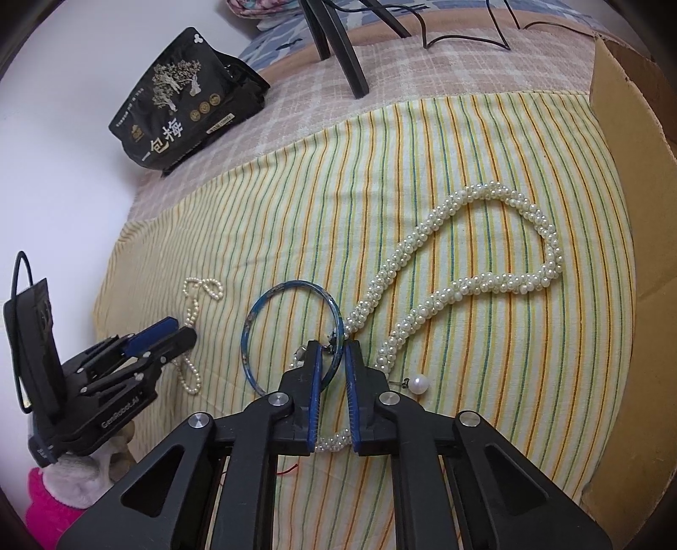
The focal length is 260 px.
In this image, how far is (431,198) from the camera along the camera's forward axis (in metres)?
0.12

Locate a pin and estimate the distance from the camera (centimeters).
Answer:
(419, 384), 10.1 centimeters

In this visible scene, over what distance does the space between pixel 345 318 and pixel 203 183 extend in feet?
0.77

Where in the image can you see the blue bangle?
(287, 334)

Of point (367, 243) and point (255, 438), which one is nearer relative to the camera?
point (255, 438)

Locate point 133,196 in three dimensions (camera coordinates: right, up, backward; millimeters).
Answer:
(-422, 178, -408)

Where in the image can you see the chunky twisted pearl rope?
[480, 285]

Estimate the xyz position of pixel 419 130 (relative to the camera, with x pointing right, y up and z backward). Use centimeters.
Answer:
(5.4, 9.5, -13.9)

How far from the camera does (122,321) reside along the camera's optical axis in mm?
268

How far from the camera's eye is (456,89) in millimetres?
139

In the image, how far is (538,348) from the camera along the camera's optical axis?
0.08 meters

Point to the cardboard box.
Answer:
[635,169]

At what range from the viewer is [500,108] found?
11.6 centimetres

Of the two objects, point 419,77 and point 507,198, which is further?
point 419,77

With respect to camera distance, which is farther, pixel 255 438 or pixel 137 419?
pixel 137 419

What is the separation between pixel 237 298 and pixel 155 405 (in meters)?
0.16

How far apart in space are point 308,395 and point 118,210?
1.817 feet

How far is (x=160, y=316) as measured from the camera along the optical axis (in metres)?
0.22

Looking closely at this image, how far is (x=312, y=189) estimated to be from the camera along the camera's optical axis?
165 millimetres

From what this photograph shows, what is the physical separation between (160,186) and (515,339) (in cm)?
46.9

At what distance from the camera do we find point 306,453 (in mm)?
64
